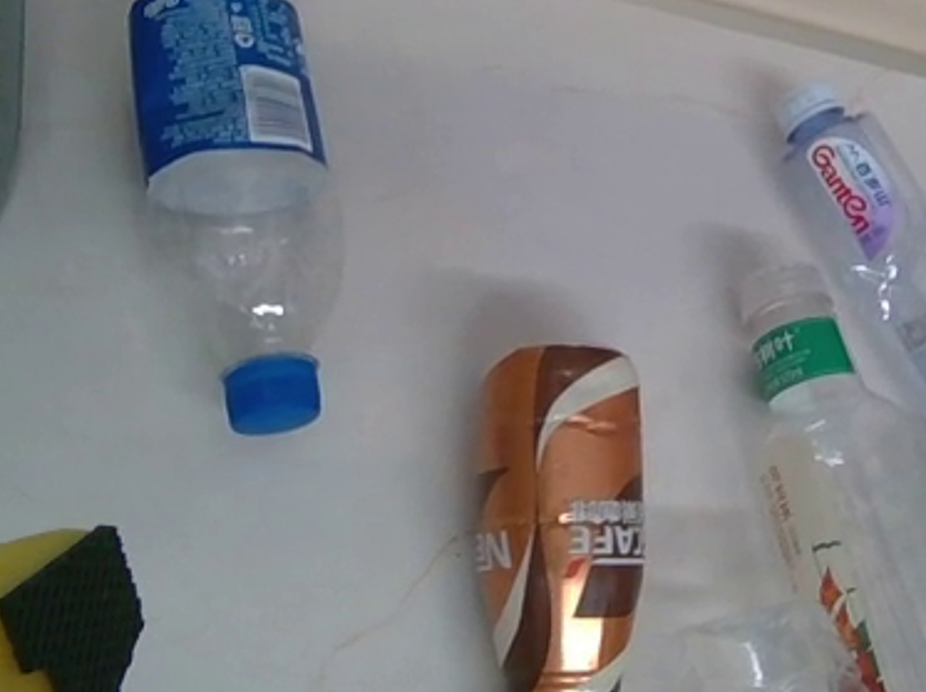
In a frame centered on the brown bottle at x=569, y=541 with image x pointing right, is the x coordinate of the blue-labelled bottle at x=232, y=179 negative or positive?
negative

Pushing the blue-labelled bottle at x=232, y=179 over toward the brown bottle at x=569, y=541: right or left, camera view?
right

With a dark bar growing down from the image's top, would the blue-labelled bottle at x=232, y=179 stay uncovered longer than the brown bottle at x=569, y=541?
no

